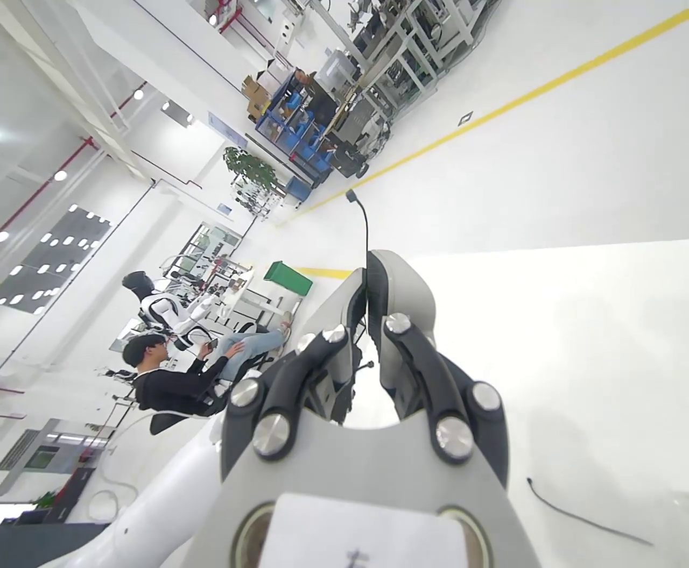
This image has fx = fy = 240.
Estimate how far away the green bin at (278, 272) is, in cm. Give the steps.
Physical size ≈ 49.3 cm
Edge pixels: (268, 268), (310, 287)
Size in pixels = sqrt((310 - 268)^2 + (287 - 268)^2) = 46 px
Distance from the camera = focal length * physical size / size in pixels = 240 * 49.3 / 46 = 257.2 cm
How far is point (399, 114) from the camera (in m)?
3.610
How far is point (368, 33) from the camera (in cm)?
333.3
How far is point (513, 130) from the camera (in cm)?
164.0
